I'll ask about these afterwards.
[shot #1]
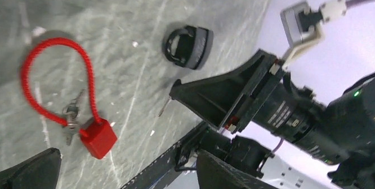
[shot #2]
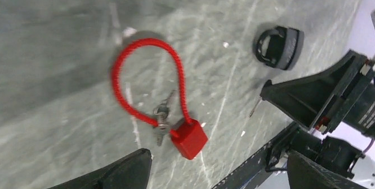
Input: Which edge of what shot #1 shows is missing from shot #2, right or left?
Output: Right.
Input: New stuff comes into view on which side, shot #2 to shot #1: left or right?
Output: Right.
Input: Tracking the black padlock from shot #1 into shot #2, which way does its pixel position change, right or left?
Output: Right.
